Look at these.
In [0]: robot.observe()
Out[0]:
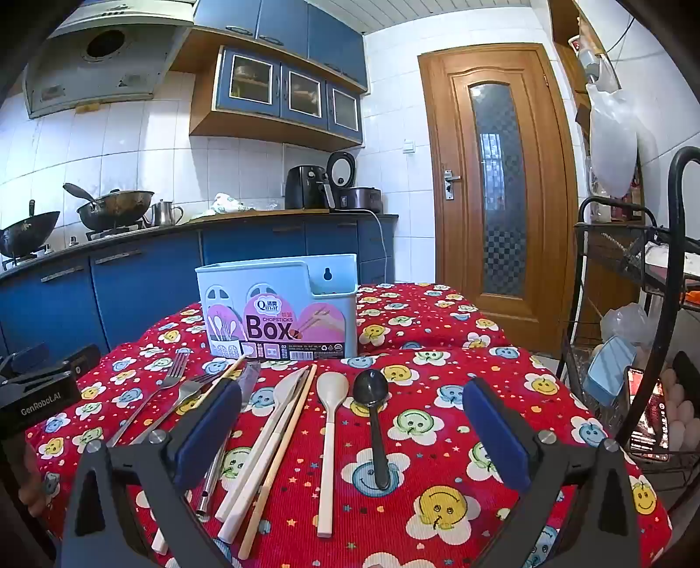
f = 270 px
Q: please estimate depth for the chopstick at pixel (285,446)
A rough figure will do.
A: about 15 cm
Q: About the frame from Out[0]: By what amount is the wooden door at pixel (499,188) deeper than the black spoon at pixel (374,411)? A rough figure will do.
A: about 104 cm
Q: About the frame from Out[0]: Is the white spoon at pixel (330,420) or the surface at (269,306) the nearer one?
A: the white spoon at pixel (330,420)
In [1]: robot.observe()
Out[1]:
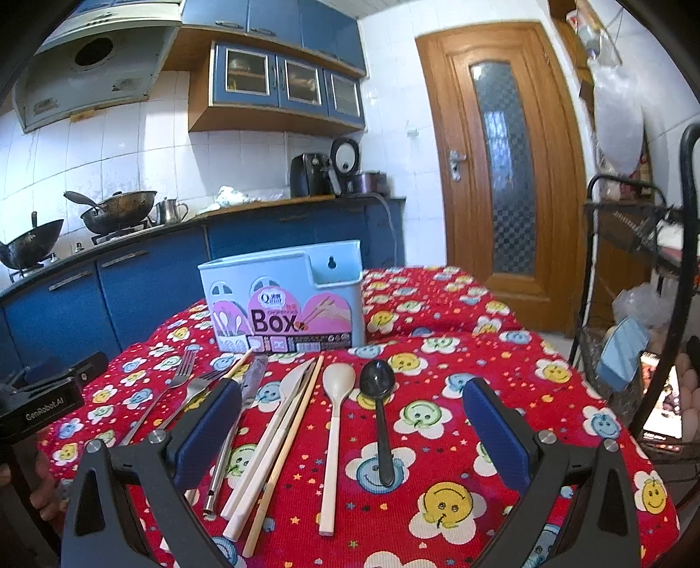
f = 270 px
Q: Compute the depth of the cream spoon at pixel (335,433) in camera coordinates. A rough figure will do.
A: about 16 cm
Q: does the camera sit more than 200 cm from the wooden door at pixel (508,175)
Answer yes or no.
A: no
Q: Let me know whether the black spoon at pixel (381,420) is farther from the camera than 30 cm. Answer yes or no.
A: no
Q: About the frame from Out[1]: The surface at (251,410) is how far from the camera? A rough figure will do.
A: about 19 cm
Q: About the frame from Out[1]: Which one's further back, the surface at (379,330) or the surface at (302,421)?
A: the surface at (379,330)
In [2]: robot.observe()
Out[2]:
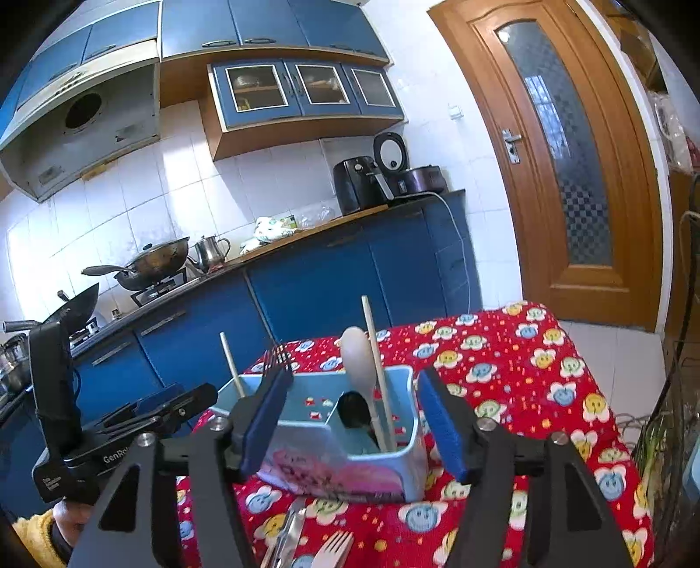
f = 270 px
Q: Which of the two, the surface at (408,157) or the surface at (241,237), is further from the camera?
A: the surface at (408,157)
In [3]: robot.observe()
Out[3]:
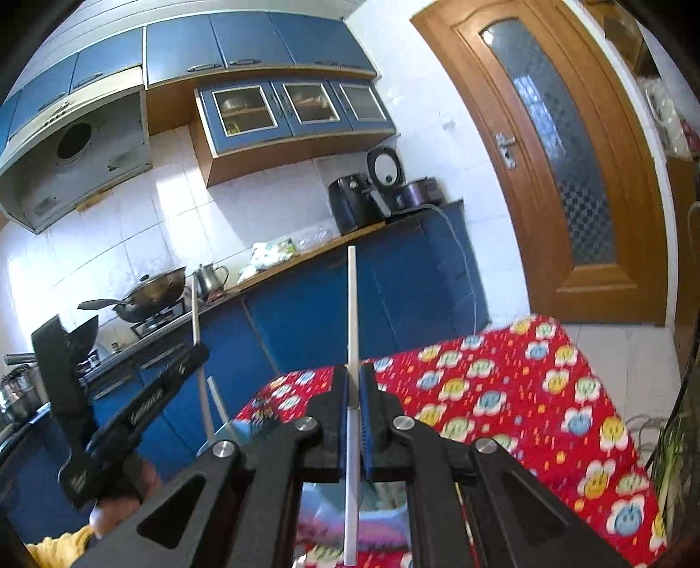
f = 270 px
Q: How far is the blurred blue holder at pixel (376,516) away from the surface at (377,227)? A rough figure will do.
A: about 95 cm
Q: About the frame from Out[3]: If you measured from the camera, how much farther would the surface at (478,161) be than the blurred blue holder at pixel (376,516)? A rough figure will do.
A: about 101 cm
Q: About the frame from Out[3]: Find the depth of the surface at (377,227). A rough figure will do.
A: about 98 cm
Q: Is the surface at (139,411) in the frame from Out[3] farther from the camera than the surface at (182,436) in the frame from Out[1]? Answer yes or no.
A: yes
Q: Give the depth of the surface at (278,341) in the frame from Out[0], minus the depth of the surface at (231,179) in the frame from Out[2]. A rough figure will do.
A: -84 cm
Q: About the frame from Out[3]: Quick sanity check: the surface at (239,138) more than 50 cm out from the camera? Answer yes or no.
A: yes
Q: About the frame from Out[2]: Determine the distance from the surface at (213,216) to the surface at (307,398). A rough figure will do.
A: about 117 cm
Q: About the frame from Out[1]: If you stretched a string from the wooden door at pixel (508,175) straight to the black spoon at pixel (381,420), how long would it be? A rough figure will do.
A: about 150 cm
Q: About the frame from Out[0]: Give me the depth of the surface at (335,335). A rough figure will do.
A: about 29 cm
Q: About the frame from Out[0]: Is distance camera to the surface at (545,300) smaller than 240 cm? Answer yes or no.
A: yes
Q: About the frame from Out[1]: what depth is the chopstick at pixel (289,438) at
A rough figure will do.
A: about 16 cm
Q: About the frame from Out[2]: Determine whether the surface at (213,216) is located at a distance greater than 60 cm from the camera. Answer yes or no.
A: yes
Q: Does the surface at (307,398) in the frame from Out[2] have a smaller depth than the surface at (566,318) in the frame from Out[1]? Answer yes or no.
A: yes
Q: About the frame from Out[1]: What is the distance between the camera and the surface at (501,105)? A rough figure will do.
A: about 100 cm
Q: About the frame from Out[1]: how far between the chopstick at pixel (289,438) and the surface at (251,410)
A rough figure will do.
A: about 5 cm
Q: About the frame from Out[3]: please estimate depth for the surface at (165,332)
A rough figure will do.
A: about 59 cm
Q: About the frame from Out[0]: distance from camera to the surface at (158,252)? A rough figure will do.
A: about 64 cm
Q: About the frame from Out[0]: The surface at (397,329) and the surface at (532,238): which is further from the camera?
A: the surface at (532,238)
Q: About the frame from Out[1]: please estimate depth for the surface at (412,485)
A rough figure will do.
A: about 12 cm
